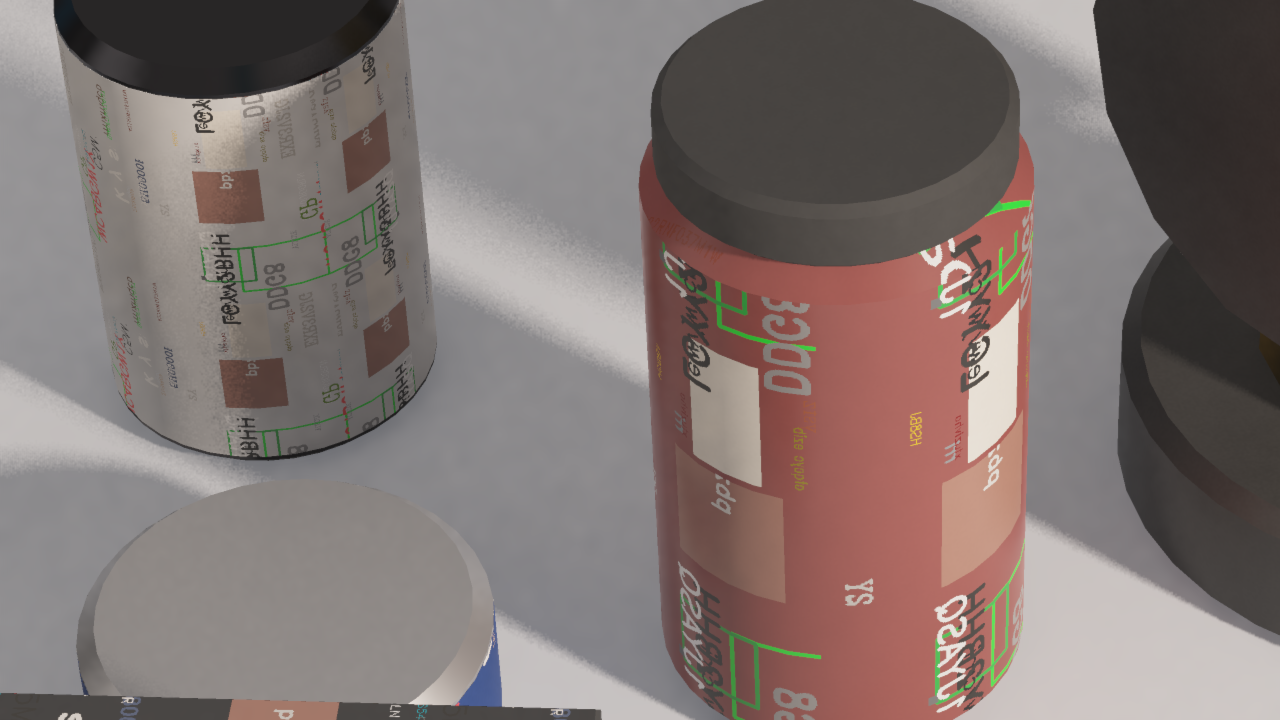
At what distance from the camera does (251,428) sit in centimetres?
92.4

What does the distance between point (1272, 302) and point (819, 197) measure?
0.12 meters

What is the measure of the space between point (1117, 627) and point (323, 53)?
20.6cm

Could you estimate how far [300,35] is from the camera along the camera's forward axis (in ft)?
2.85

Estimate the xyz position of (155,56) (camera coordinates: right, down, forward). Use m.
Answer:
(-0.100, -0.063, 0.867)

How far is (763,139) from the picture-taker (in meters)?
0.78

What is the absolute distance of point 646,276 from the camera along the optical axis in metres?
0.81

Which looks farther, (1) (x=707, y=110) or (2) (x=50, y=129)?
(2) (x=50, y=129)

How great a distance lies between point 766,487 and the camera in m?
0.81

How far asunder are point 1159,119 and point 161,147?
206mm

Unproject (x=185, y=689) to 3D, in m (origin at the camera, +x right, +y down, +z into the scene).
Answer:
(-0.090, 0.065, 0.834)

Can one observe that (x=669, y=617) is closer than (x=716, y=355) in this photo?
No

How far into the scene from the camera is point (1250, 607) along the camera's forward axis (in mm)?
877

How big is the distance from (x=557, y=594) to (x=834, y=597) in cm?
9.2

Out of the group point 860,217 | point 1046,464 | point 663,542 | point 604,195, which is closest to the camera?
point 860,217

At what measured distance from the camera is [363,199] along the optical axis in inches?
35.27

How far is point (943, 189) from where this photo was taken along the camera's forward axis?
30.34 inches

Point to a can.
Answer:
(253,215)
